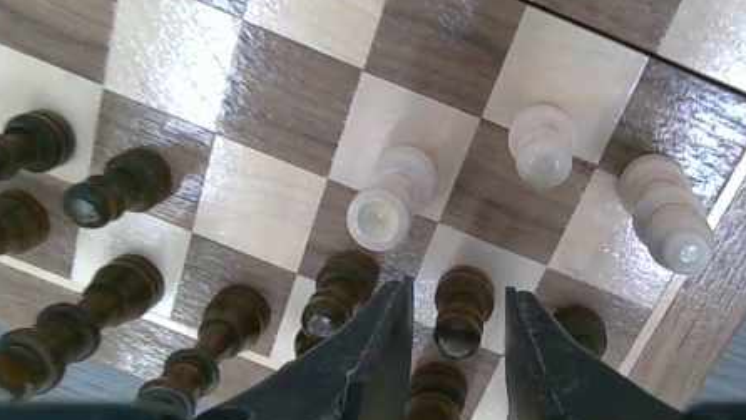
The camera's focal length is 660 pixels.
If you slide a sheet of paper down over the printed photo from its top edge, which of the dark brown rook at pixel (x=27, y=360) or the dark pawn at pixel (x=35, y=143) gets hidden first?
The dark pawn.
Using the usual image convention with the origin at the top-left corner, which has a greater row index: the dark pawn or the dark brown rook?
The dark brown rook.
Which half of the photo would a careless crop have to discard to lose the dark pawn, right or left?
Left.
